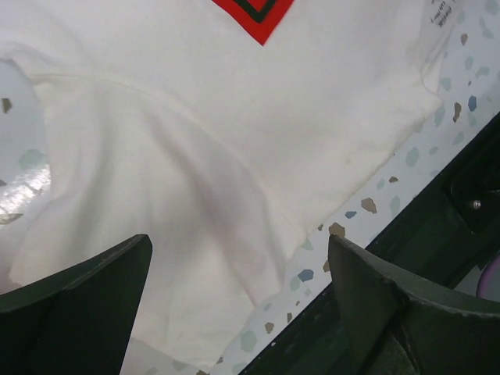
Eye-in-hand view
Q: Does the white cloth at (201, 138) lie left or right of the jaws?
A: I'd say left.
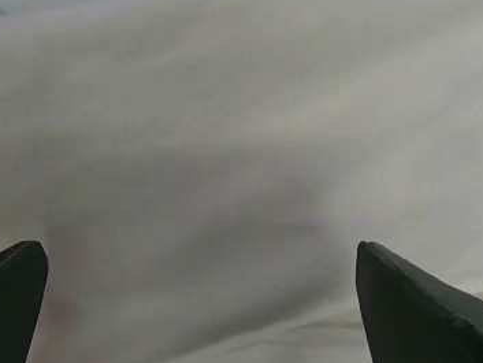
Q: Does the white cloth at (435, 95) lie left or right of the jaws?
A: I'd say right.
